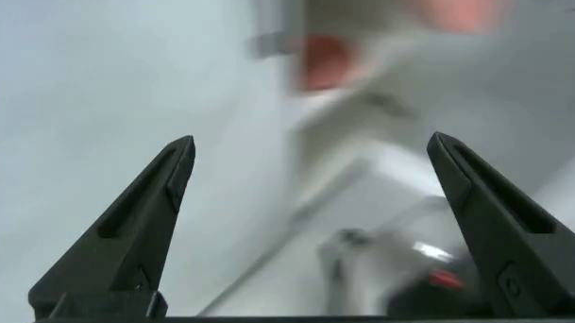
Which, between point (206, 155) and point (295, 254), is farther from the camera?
point (295, 254)

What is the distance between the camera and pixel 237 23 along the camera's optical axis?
0.28 metres

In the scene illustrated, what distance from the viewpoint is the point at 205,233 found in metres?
0.44

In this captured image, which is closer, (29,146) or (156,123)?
(29,146)

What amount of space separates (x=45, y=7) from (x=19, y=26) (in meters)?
0.02

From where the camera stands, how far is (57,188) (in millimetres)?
259

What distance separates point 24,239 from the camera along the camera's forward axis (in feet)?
0.88

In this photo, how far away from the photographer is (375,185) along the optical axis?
88.6 centimetres

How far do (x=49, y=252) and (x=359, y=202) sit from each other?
0.70 metres

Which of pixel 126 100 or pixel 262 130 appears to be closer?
pixel 126 100

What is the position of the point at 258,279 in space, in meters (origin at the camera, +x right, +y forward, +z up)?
(-0.069, 0.735, -0.278)

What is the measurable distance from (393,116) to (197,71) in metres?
0.70

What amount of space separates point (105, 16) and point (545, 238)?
25.5 cm

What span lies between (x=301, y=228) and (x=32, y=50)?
21.58 inches

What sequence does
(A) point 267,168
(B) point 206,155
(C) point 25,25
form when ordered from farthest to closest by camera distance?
(A) point 267,168
(B) point 206,155
(C) point 25,25

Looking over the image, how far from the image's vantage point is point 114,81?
23.8 centimetres

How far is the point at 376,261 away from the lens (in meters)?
0.76

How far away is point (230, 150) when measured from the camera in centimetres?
37.0

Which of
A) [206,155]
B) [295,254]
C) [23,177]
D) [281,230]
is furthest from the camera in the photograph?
[295,254]

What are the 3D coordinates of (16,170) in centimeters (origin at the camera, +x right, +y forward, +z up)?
(-20.0, 23.1, -0.7)

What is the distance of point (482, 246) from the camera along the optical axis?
93mm

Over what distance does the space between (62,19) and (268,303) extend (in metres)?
0.66

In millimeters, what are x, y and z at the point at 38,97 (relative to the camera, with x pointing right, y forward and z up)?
(-169, 212, 43)
